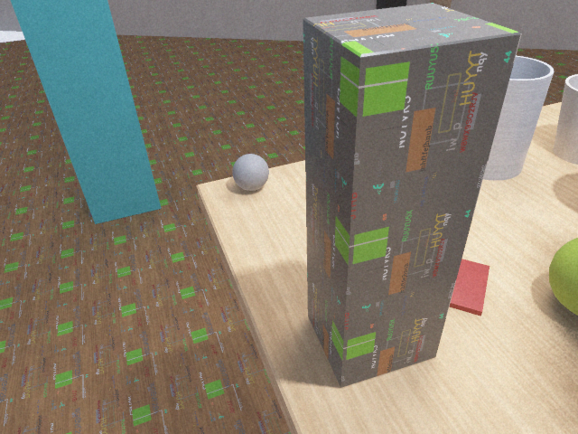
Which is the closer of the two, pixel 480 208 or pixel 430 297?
pixel 430 297

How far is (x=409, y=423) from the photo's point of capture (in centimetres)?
27.2

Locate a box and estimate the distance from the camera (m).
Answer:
(394,174), 0.201 m

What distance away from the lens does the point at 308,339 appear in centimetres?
32.6

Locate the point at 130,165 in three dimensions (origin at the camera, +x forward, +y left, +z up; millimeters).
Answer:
(1616, 580, 190)

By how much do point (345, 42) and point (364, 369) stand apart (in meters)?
0.205

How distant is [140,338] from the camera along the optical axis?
49.47 inches

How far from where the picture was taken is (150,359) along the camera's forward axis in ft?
3.935

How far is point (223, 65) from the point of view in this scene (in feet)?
10.435

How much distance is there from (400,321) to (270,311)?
0.376ft

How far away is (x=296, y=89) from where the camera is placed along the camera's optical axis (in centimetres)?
275.9

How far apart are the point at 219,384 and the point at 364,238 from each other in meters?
1.025

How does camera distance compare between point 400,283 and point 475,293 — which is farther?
point 475,293

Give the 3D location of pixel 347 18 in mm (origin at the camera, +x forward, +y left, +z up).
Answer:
(208, -27, 94)

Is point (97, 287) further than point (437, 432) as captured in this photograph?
Yes

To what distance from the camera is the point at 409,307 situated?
0.265 m

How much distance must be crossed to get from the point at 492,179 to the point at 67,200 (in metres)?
1.779

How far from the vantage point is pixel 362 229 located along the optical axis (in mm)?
215
